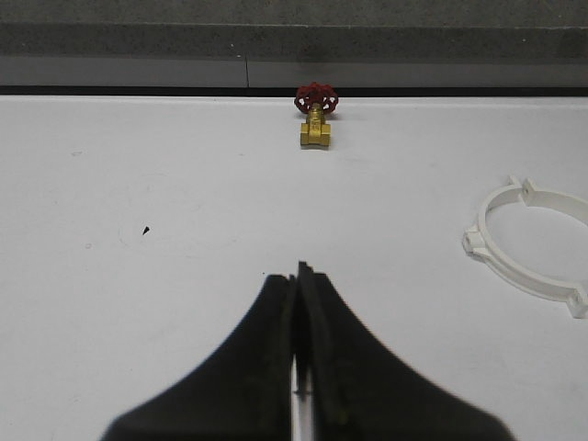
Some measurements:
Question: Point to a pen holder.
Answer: not in frame

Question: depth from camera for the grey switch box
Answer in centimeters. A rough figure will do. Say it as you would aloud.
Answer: grey switch box not found

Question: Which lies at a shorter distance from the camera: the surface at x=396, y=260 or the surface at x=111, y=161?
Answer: the surface at x=396, y=260

